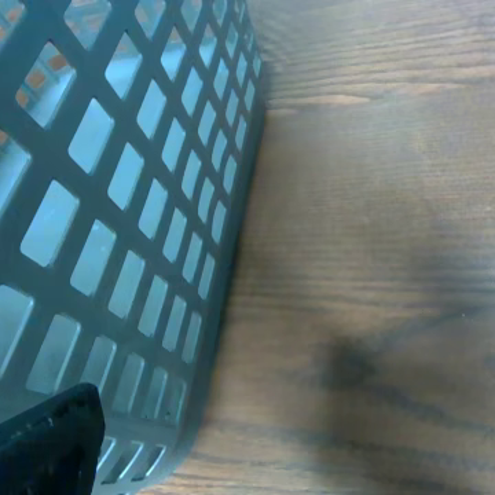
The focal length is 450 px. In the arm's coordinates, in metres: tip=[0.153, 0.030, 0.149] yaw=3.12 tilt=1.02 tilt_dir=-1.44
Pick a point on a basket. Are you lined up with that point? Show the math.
Basket: at (65, 117)
Spot straight below the gripper: (383, 469)
Error right in the image ≈ -0.072 m
Error up in the image ≈ 0.084 m
Image right, in the arm's axes = (cos(yaw), sin(yaw)) = (cos(3.12), sin(3.12)) = (-1.000, 0.022)
Image up, in the arm's axes = (-sin(yaw), cos(yaw)) = (-0.022, -1.000)
Move = error right × image right + error up × image up = -0.072 × (-1.000, 0.022) + 0.084 × (-0.022, -1.000) = (0.070, -0.086) m
Goal = tip + move = (0.153, 0.030) + (0.070, -0.086) = (0.223, -0.056) m
Length of the move = √(0.070² + (-0.086)²) = 0.111 m
Lined up (within 0.02 m)? 0.111 ≥ 0.02, so no
